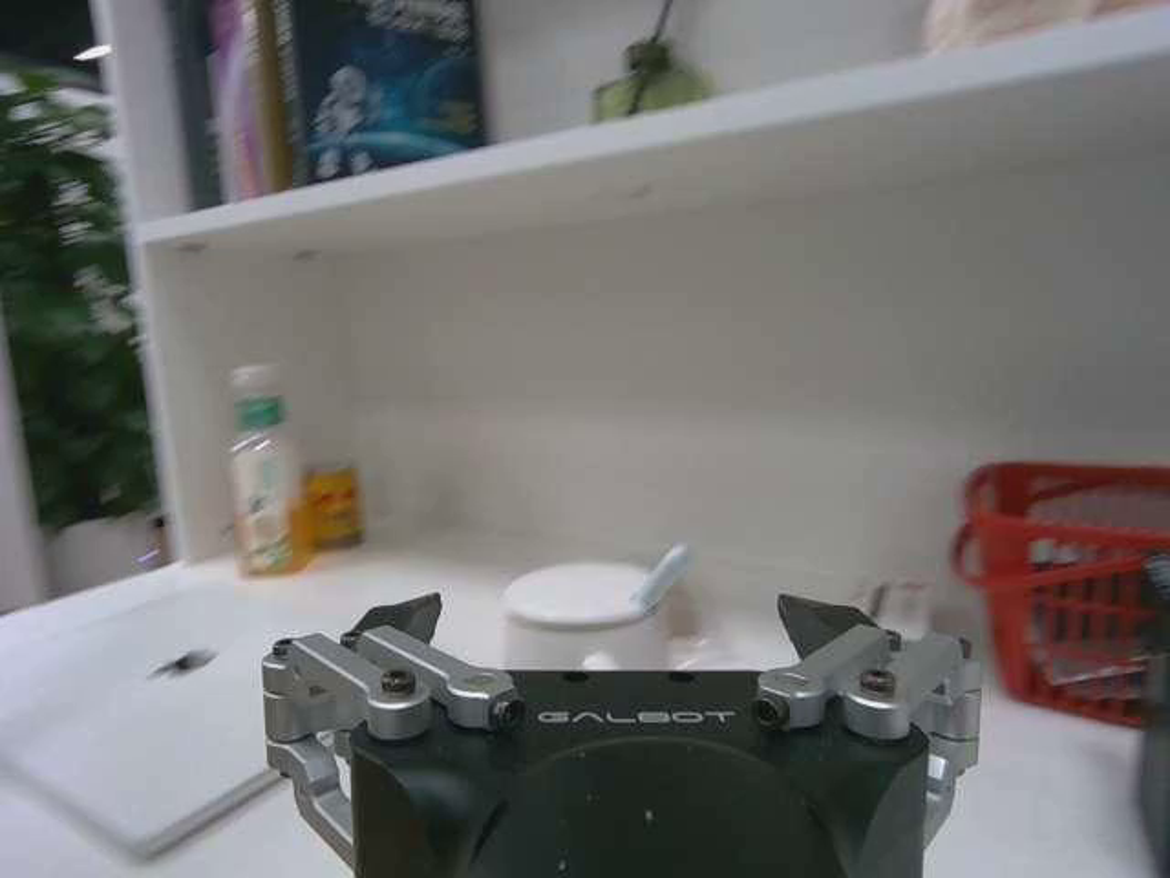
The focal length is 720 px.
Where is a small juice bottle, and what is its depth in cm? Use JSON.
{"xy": [275, 540], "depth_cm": 68.9}
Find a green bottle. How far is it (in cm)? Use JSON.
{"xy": [660, 83], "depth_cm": 60.1}
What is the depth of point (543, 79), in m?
0.706
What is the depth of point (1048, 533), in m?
0.377
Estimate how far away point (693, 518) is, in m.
0.697
